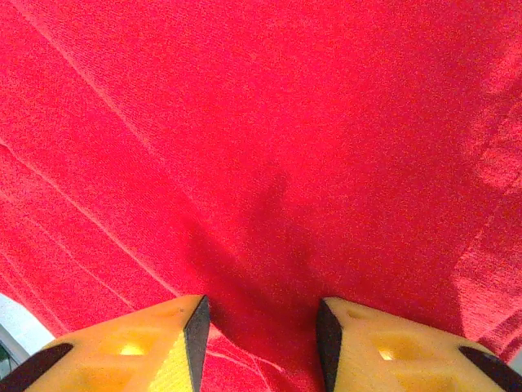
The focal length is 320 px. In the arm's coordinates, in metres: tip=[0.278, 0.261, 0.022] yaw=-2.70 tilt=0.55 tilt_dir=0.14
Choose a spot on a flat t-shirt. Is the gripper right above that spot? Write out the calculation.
Flat t-shirt: pixel (285, 123)
Where the gripper would land: (270, 304)
Error right in the image ≈ 0.003 m
Error up in the image ≈ 0.053 m
Image right, in the arm's axes = (cos(yaw), sin(yaw)) = (cos(-2.70), sin(-2.70)) = (-0.904, -0.427)
Image up, in the arm's axes = (-sin(yaw), cos(yaw)) = (0.427, -0.904)
Move = error right · image right + error up · image up = 0.003 · (-0.904, -0.427) + 0.053 · (0.427, -0.904) = (0.020, -0.049) m
New position = tip + move = (0.278, 0.261) + (0.020, -0.049) = (0.298, 0.212) m
Length of the move = √(0.020² + (-0.049)²) = 0.053 m
Lined up (within 0.02 m)? 0.053 ≥ 0.02, so no
